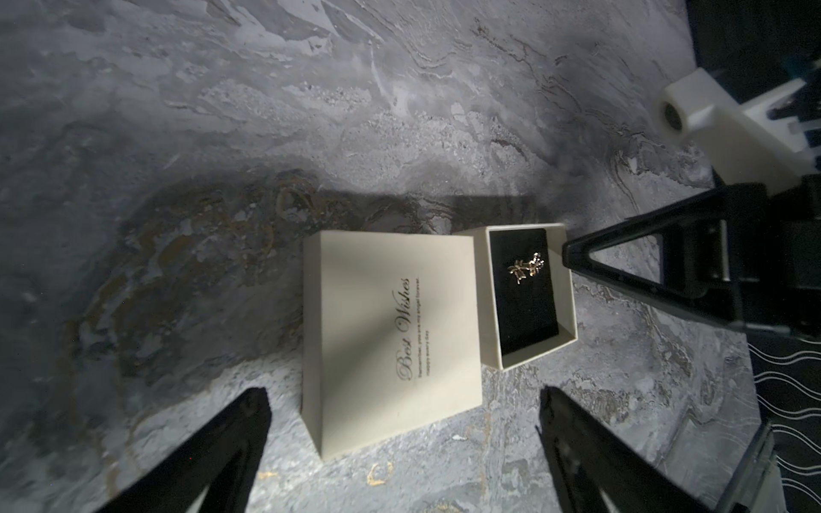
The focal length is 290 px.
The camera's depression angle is 59°.
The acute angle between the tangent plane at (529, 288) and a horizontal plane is 3°.
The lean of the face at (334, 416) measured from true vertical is 89°.
